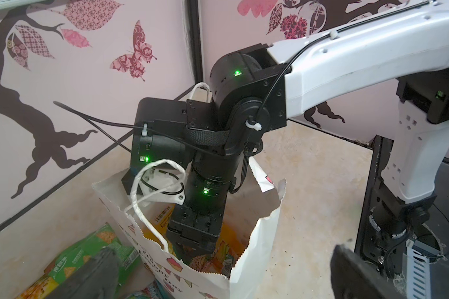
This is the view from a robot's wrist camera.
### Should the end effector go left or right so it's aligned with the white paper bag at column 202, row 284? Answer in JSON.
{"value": "left"}

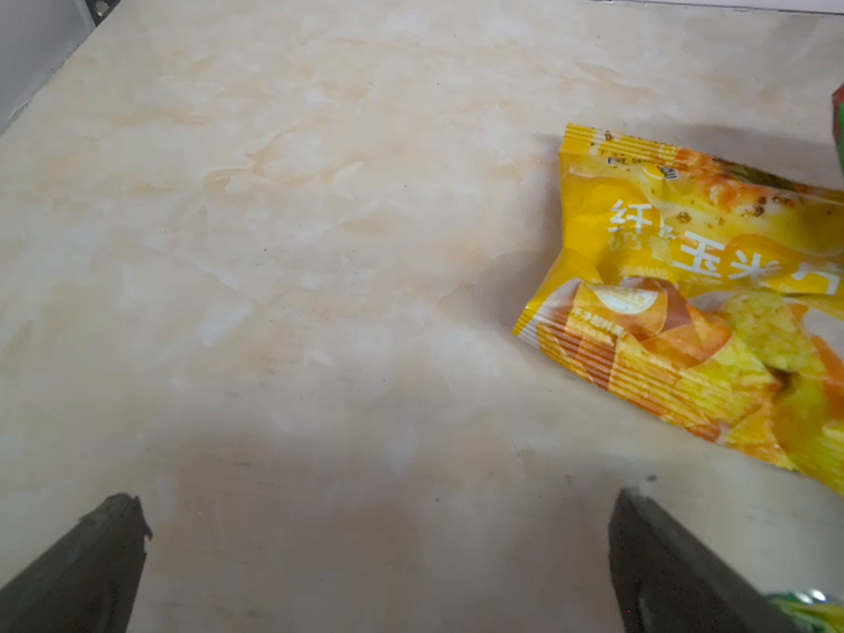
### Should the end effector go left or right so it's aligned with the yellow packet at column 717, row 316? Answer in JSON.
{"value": "right"}

